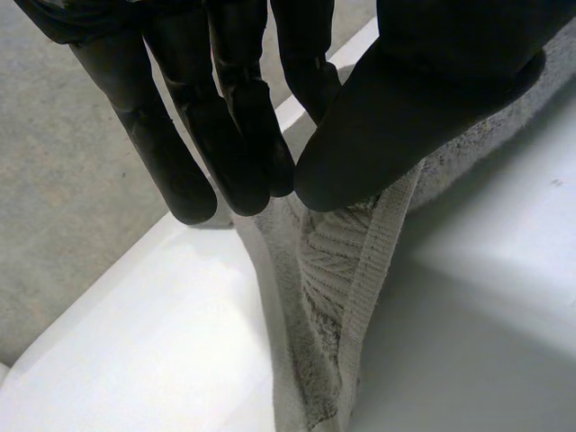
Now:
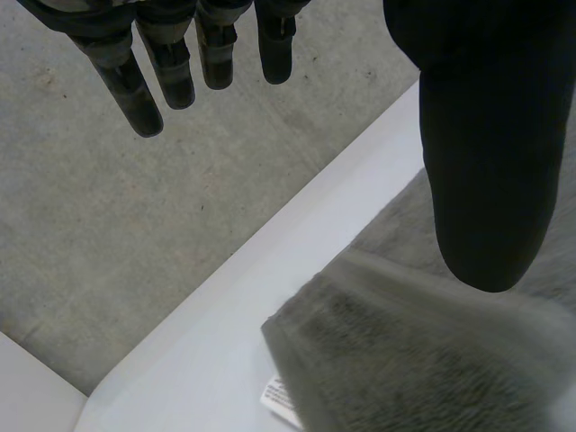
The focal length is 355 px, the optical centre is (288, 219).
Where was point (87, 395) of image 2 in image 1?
[9, 366]
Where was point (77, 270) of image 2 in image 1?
out of view
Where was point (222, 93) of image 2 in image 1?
hidden
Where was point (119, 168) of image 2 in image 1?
[27, 134]
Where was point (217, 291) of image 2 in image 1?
[138, 257]
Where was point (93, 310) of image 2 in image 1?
[9, 281]
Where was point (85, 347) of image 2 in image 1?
[4, 320]
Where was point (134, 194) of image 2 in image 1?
[47, 162]
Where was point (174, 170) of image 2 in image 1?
[90, 136]
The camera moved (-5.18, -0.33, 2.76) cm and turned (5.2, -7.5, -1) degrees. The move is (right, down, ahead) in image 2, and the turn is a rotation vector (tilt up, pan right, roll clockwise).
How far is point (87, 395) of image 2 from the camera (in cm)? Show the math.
In image 1: (9, 366)
Lens distortion: small
Corrected for the turn = (9, 366) rotated by (-5.2, 7.5, 1) degrees = (66, 386)
Parallax in x = 66 - 87 = -21 px
Pixels from centre = 66 - 288 = -222 px
Depth = (focal length · move right - pixels from centre · move ahead) / parallax = (355 · (-5.18) - (-222) · 2.76) / (-21) = (-1838.9 - (-612.72)) / (-21) = -1226.18 / (-21) = 58.4 cm
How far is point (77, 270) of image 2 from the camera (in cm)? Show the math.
In image 1: out of view, so can't triangulate
Depth by eye ≈ 57.9 cm
